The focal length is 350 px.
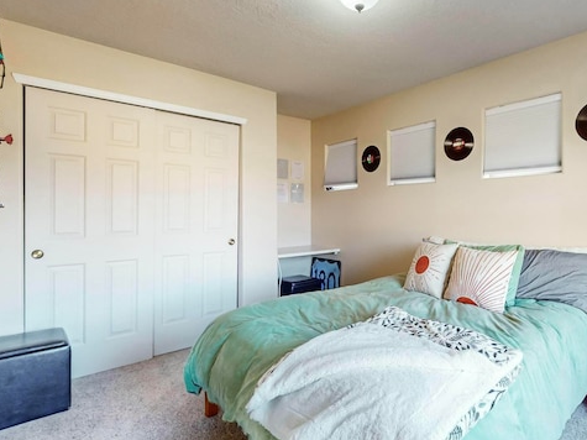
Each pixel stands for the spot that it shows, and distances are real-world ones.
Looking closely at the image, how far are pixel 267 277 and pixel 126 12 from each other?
2381mm

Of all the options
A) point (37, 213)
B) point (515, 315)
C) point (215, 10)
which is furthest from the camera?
point (37, 213)

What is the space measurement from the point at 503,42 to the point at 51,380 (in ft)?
11.9

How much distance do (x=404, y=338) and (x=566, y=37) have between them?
241cm

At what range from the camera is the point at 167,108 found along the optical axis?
301cm

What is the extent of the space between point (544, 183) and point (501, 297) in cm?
104

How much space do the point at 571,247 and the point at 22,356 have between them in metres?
3.37

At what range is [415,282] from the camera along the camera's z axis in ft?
7.84

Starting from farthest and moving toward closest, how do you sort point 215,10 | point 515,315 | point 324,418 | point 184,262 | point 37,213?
1. point 184,262
2. point 37,213
3. point 215,10
4. point 515,315
5. point 324,418

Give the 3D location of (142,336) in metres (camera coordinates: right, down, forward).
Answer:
(-1.18, 0.93, 2.99)

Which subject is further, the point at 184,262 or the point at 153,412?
the point at 184,262

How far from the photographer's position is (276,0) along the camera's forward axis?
2.01 meters

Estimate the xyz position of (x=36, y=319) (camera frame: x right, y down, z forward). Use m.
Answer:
(-1.71, 0.67, 2.59)

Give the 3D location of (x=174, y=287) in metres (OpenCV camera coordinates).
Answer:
(-0.98, 0.57, 3.13)

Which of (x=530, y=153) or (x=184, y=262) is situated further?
(x=184, y=262)

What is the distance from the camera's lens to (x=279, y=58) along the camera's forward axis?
2.77m

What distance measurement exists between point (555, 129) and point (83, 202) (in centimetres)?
345

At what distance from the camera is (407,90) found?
3327mm

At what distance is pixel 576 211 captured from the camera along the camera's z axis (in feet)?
7.24

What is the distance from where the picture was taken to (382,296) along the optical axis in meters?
2.24

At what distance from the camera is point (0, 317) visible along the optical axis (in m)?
2.47

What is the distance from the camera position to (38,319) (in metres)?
2.60

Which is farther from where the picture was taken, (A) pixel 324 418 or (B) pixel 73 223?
(B) pixel 73 223
